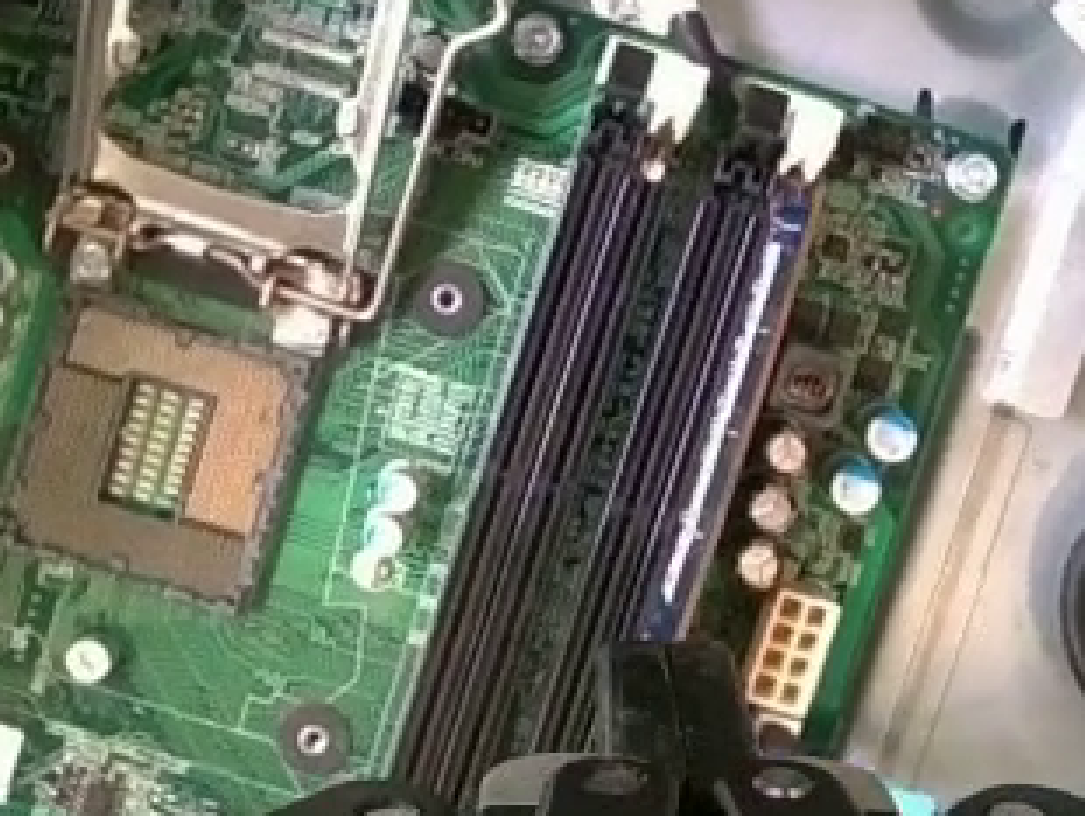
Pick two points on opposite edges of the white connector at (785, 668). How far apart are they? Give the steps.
Actual size ≈ 2.0 cm
Endpoints: (770, 715), (811, 592)
Size in pixels = √((811 - 770)² + (715 - 592)²) = 130 px
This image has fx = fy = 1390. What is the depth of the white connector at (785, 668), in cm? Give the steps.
Distance from the camera = focal length × actual size / size in pixels = 1390 × 2.0 / 130 = 21.4 cm
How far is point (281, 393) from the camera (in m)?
0.218
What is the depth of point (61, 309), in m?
0.217
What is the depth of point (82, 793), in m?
0.224
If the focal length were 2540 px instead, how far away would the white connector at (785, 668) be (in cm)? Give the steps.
Distance from the camera = focal length × actual size / size in pixels = 2540 × 2.0 / 130 = 39.1 cm
